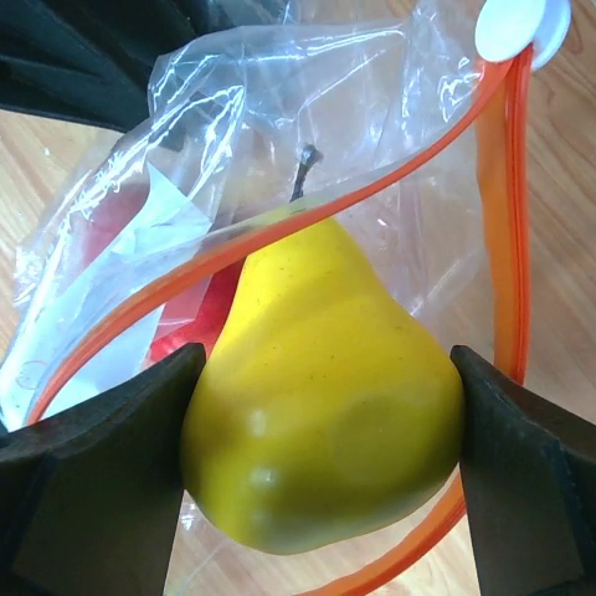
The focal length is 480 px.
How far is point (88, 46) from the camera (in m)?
0.167
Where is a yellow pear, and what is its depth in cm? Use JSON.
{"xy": [323, 422], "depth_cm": 10.0}
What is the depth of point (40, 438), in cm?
7.7
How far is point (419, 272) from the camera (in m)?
0.219
